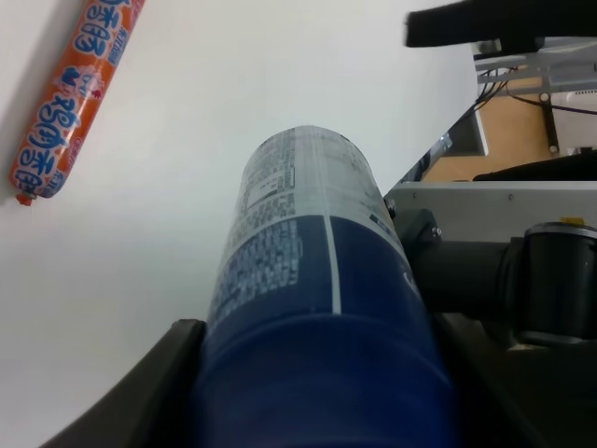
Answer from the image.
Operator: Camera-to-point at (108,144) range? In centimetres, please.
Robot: about 35.2 cm
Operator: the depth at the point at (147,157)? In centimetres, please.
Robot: about 37.3 cm
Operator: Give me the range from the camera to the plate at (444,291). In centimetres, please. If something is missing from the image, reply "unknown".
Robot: unknown
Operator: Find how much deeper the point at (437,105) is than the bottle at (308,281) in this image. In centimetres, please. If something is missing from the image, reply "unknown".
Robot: about 57.7 cm
